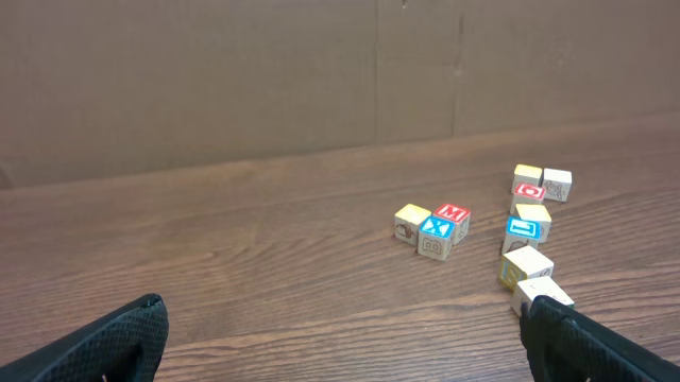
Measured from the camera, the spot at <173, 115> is 22.3 inches away.
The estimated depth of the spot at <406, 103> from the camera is 24.0 inches.
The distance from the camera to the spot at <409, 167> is 21.5 inches.
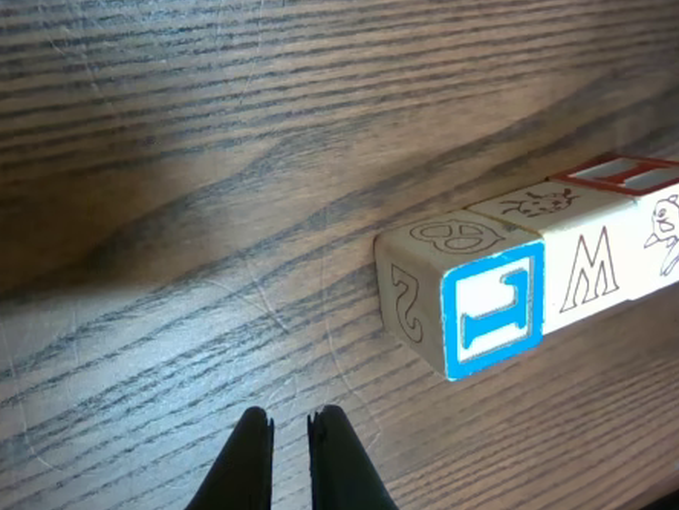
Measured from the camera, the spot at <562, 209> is 5.3 inches away.
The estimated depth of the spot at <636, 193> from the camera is 5.3 inches.
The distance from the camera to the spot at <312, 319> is 5.4 inches.
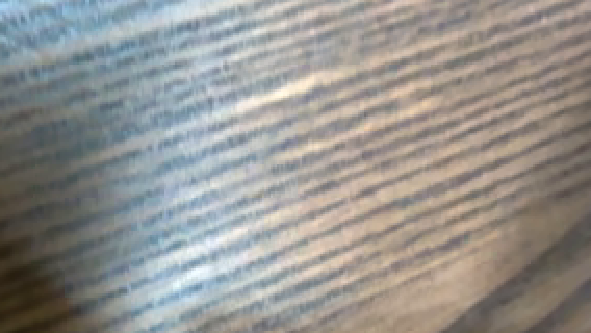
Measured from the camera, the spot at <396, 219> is 4.2 inches away.
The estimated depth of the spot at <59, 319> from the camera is 3.3 inches.
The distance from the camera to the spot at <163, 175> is 3.4 inches.
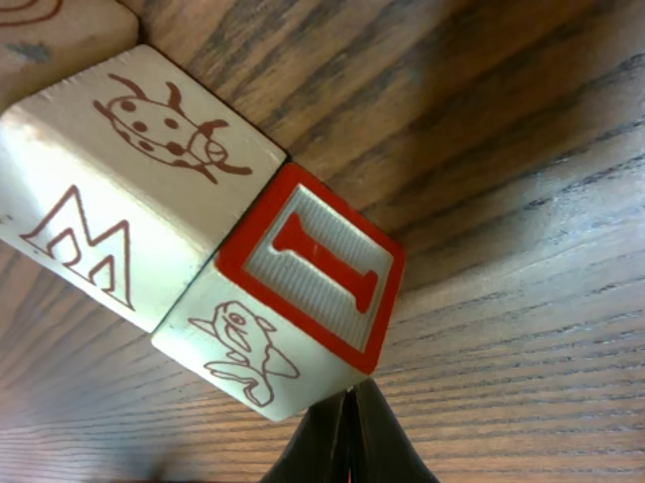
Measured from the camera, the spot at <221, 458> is 7.6 inches away.
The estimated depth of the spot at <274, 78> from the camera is 2.9 inches.
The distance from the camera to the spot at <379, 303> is 3.0 inches.
